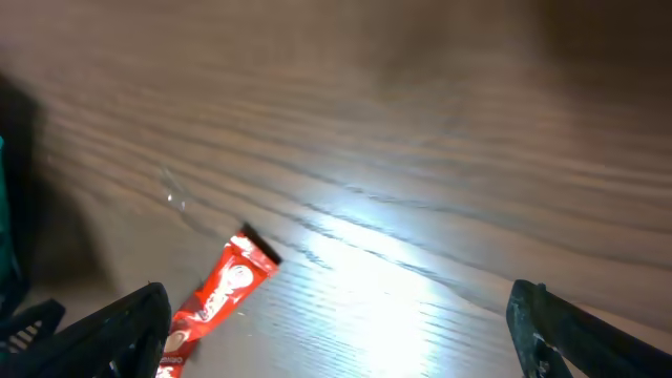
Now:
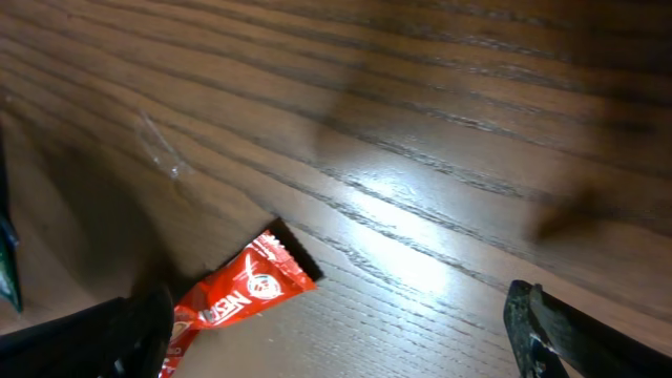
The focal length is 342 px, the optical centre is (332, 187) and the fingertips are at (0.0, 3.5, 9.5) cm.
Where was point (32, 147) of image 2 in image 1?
[63, 194]
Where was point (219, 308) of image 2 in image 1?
[210, 303]
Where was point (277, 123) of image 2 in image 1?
[260, 168]
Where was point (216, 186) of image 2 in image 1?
[214, 214]
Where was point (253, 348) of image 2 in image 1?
[237, 346]
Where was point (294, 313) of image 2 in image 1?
[266, 307]
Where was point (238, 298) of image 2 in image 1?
[223, 289]
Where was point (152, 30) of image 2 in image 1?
[176, 113]
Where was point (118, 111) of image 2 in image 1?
[143, 165]
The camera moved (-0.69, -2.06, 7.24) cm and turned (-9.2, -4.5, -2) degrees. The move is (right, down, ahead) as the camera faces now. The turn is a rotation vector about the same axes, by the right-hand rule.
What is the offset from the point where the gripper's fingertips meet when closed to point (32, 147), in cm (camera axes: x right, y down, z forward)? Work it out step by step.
Match in image 1: (63, 194)
Lens distortion: small
With the camera's turn undone = (63, 194) rotated by (9.2, 4.5, 2) degrees = (102, 131)
Parallax in x = 102 - 32 = 70 px
Pixels from centre = 102 - 332 = -230 px
Depth = (focal length * move right - pixels from centre * move ahead) / parallax = (342 * (-0.69) - (-230) * 7.24) / 70 = (-235.98 - (-1665.2)) / 70 = 1429.22 / 70 = 20.4 cm
Right of the camera ~ -18.2 cm
Down from the camera ~ -2.4 cm
Offset = (right, down, depth) - fingertips = (-18.2, -2.4, 20.4) - (0.0, 3.5, 9.5) = (-18.2, -5.9, 10.9) cm
Between the fingers? no
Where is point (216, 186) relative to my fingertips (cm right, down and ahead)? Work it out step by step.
Match in image 1: (214, 214)
Lens distortion: small
With the camera's turn undone = (214, 214) rotated by (9.2, 4.5, 2) degrees = (243, 155)
Parallax in y = 155 - 186 = -31 px
Pixels from centre = 155 - 187 = -32 px
Depth = (focal length * move down - pixels from centre * move ahead) / parallax = (342 * (-2.06) - (-32) * 7.24) / (-31) = (-704.52 - (-231.68)) / (-31) = -472.84 / (-31) = 15.3 cm
Right of the camera = (x - centre x) * depth / focal length = (216 - 332) * 15.3 / 342 = -5.2 cm
Down from the camera = (y - centre y) * depth / focal length = (186 - 187) * 15.3 / 342 = 0.0 cm
Offset = (right, down, depth) - fingertips = (-5.2, 0.0, 15.3) - (0.0, 3.5, 9.5) = (-5.2, -3.5, 5.8) cm
Between the fingers? no
